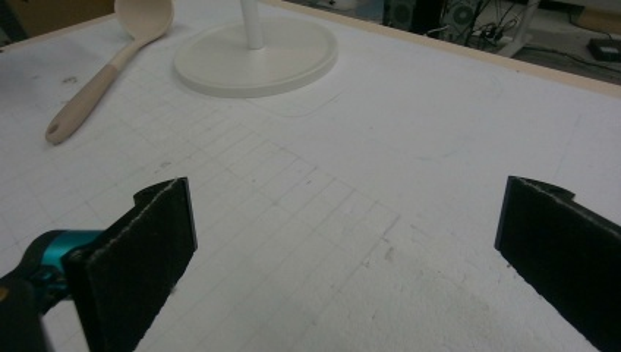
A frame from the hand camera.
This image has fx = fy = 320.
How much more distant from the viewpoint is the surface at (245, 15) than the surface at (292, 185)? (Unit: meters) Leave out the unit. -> 0.131
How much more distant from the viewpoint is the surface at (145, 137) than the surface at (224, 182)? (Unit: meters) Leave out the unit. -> 0.048
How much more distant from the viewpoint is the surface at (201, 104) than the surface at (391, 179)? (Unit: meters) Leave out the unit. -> 0.088
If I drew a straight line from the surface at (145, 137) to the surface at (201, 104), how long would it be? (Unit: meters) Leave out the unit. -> 0.067
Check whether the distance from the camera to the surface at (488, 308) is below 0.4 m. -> Yes.
